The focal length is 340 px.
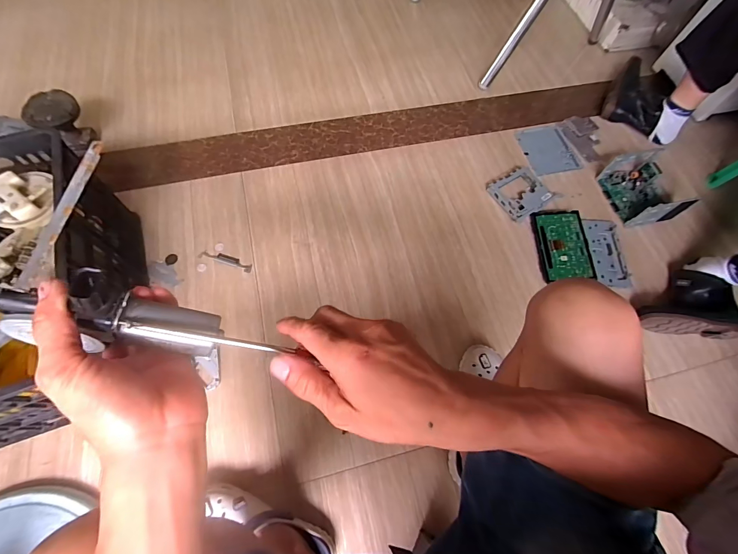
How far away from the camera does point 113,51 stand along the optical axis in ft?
3.767

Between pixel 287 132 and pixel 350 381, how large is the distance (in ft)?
3.245

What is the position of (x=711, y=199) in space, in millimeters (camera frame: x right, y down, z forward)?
(945, -214, 947)

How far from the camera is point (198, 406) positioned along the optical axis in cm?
23.4

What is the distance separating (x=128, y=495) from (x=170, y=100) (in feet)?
3.935

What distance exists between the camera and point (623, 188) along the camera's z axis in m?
0.965

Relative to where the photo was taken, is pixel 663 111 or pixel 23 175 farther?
pixel 663 111

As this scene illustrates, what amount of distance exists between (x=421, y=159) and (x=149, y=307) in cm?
90.5

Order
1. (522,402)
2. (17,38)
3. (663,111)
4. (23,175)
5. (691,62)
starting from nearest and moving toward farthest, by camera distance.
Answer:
(522,402) → (23,175) → (691,62) → (663,111) → (17,38)

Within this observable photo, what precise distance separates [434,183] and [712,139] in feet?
2.828

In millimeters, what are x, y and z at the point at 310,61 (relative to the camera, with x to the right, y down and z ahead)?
(-201, -734, 1171)

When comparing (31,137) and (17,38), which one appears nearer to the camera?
(31,137)

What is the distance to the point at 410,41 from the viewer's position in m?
1.223

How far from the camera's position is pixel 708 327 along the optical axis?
0.756 meters

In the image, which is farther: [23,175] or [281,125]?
[281,125]

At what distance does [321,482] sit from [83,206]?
0.710 metres

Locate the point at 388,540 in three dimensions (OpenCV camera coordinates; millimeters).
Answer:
(36, 491, 642)

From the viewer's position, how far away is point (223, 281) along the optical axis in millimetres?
831

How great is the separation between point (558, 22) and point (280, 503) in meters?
1.701

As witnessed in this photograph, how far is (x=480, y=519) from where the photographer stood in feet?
1.415

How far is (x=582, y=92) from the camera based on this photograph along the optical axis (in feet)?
3.643

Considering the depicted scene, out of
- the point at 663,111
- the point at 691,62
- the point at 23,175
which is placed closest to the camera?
the point at 23,175

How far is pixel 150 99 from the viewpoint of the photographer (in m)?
1.067
